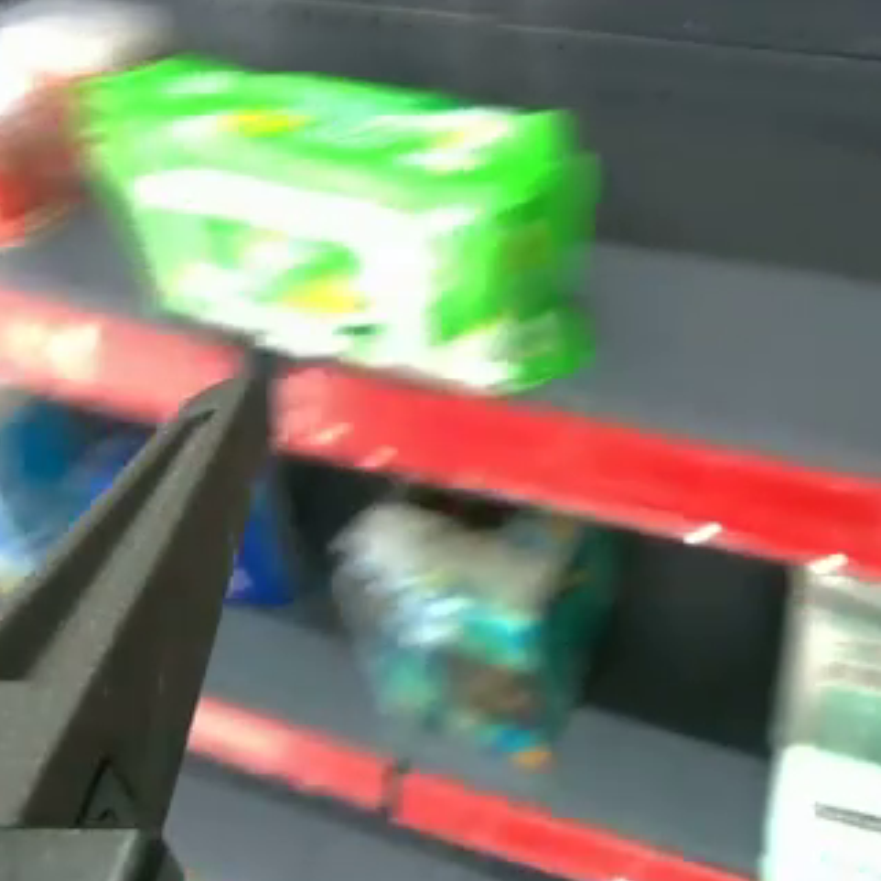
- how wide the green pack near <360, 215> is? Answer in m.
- 0.115 m
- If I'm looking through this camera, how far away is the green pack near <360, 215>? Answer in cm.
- 33.5 cm
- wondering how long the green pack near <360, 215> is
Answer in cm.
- 20.1 cm
